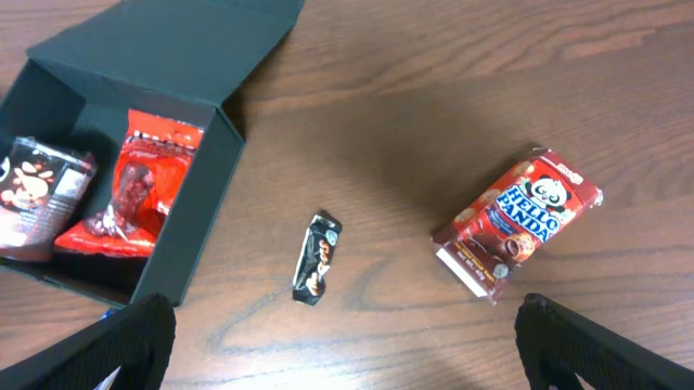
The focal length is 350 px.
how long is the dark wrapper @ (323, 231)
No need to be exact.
3 inches

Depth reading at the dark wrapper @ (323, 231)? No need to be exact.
13 inches

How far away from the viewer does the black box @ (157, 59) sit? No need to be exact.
13 inches

